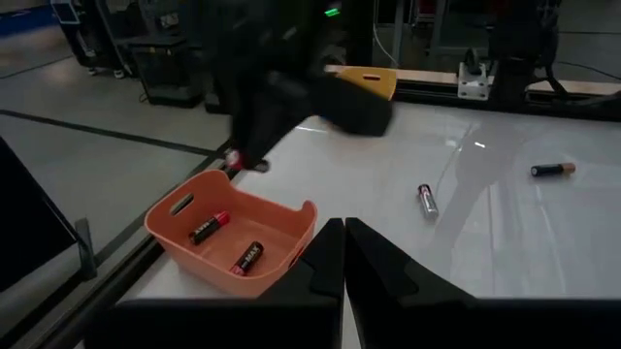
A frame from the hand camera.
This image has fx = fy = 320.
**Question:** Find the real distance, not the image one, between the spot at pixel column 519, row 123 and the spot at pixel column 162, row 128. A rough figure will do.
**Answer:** The distance is about 243 centimeters.

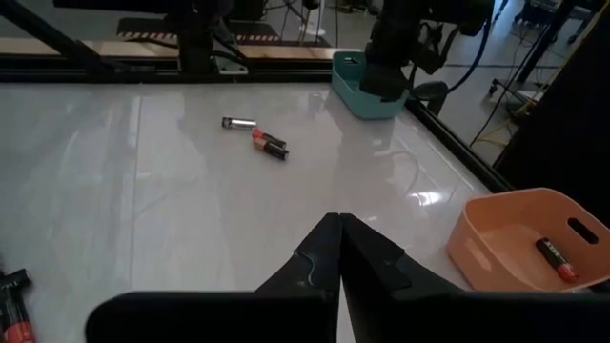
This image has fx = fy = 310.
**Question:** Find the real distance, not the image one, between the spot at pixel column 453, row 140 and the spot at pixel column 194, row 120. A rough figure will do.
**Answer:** The distance is about 39 centimeters.

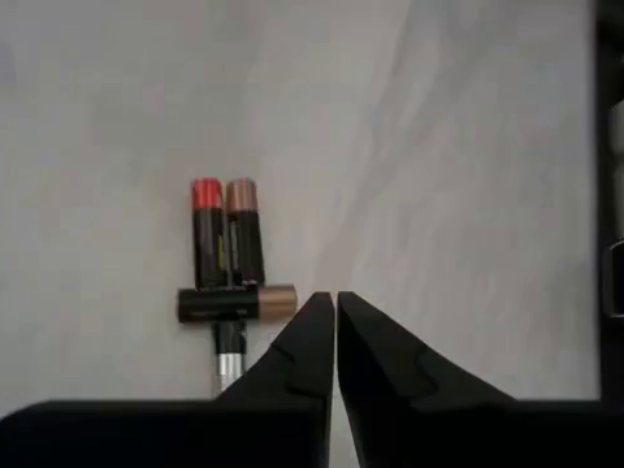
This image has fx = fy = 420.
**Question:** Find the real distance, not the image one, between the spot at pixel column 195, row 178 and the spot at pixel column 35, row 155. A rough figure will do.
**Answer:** The distance is about 7 centimeters.

